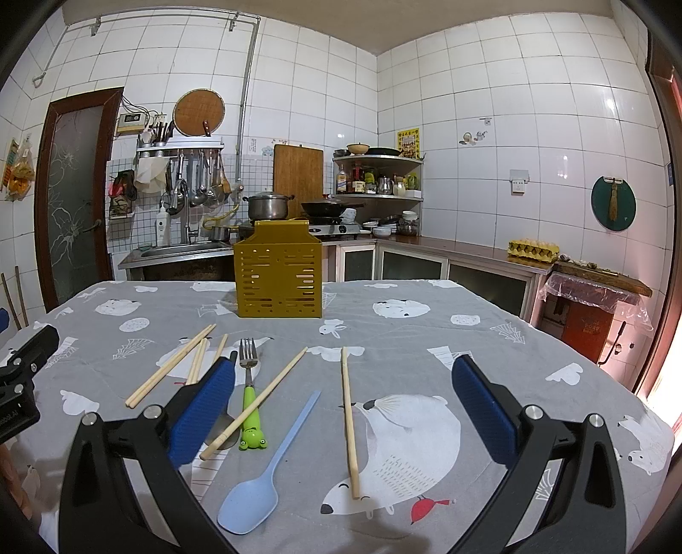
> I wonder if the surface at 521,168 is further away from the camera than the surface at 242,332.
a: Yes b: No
a
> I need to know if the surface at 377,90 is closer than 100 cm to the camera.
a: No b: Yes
a
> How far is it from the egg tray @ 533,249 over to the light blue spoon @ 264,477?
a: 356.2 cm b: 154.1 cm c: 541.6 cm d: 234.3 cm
b
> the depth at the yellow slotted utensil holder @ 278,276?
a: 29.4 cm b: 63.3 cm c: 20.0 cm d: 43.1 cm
d
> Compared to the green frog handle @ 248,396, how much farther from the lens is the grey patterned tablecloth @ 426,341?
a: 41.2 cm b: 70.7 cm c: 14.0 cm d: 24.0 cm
c
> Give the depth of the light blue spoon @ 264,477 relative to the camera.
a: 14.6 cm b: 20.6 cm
a
